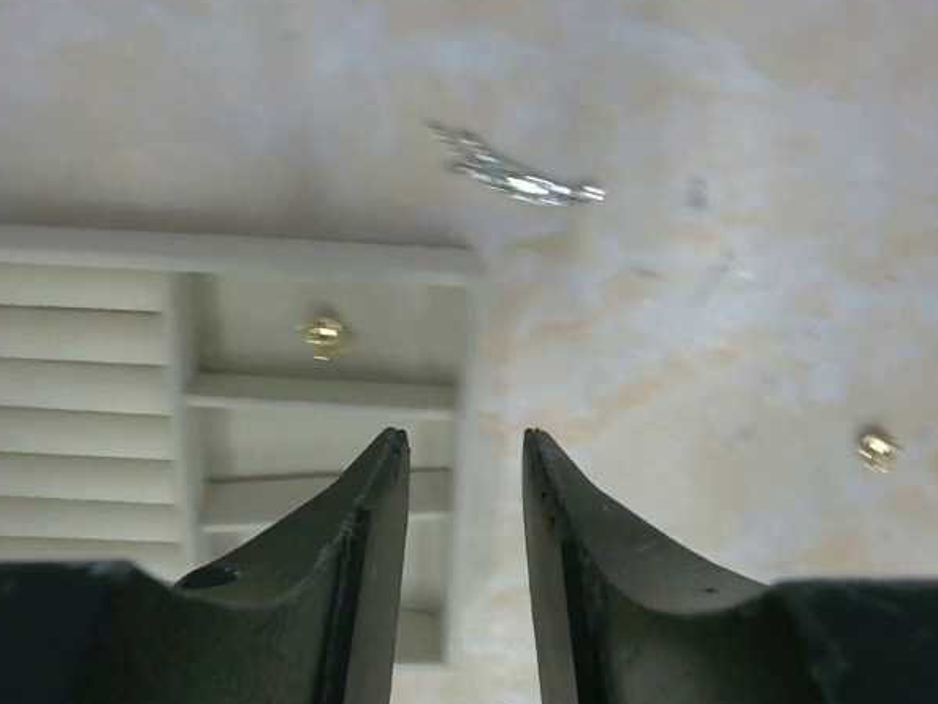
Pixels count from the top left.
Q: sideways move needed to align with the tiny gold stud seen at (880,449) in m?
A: Right by 0.139 m.
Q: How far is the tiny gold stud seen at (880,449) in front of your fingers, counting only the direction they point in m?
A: 0.042 m.
